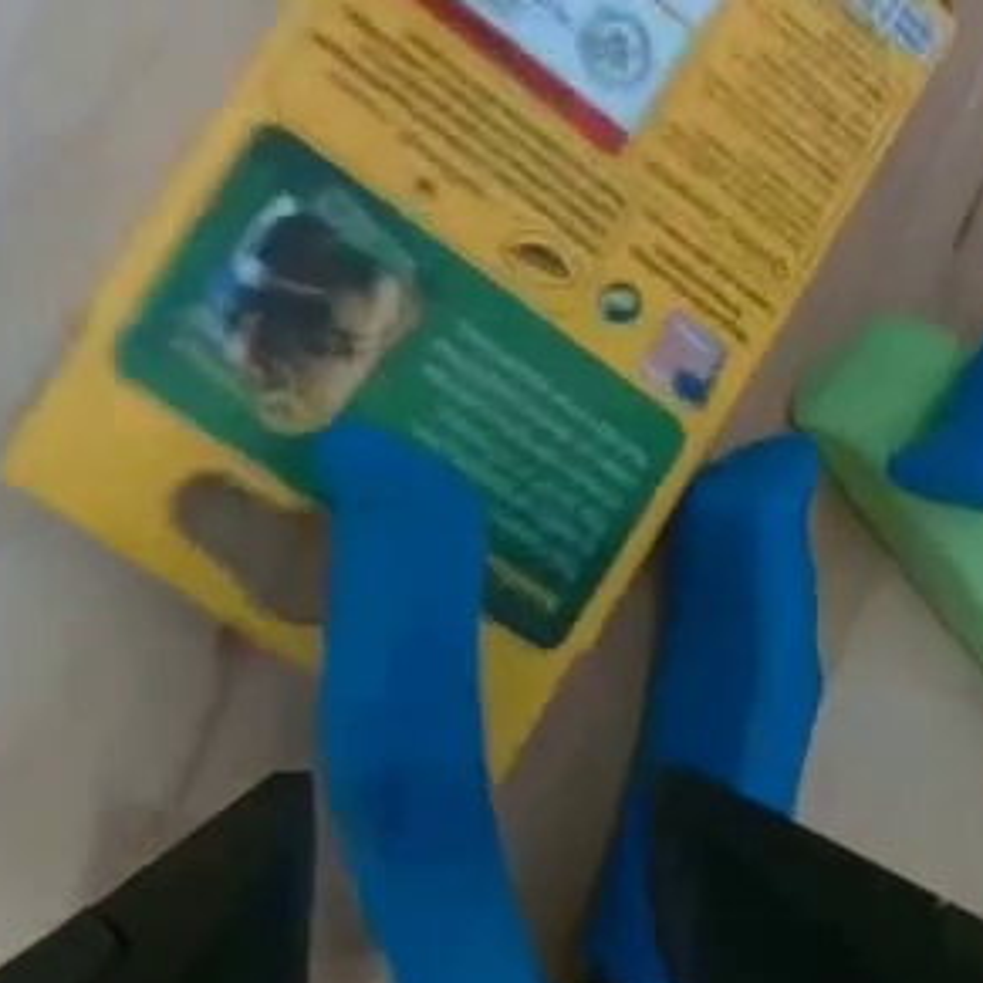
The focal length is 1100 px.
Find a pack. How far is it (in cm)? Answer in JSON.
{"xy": [488, 305], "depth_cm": 13.0}
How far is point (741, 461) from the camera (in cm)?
13.9
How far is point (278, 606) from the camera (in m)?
0.130
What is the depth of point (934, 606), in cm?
15.9
